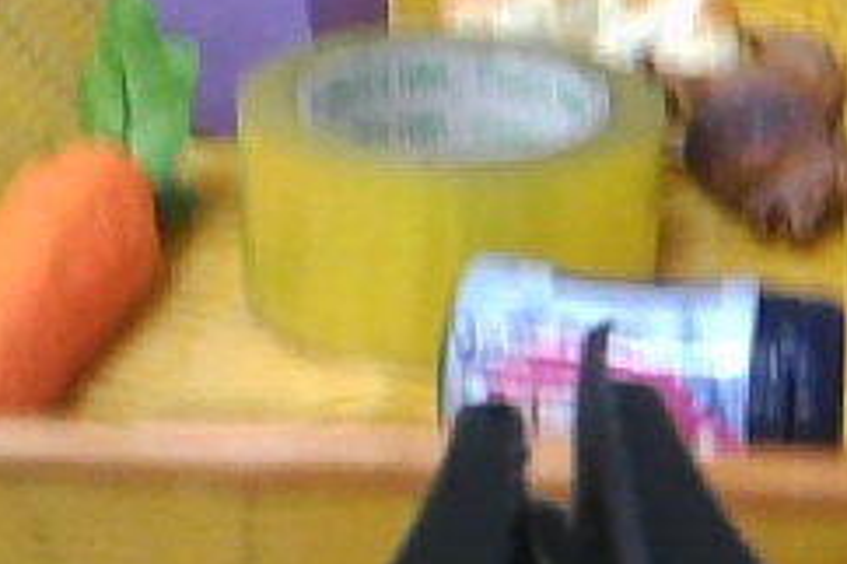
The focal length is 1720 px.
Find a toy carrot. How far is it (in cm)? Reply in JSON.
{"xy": [64, 264], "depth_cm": 40.8}
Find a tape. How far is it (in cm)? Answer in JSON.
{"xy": [383, 169], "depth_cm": 39.8}
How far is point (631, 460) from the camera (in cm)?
10.1
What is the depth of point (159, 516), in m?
0.29
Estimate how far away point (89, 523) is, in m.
0.29
